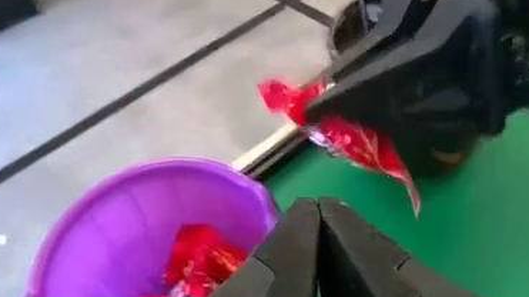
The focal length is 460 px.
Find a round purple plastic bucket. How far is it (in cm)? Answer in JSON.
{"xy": [106, 249], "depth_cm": 35.4}
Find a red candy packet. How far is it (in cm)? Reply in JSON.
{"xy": [350, 140], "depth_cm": 19.7}
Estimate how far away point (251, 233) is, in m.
0.350
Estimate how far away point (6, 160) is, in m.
1.789
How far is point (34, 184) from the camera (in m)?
1.685
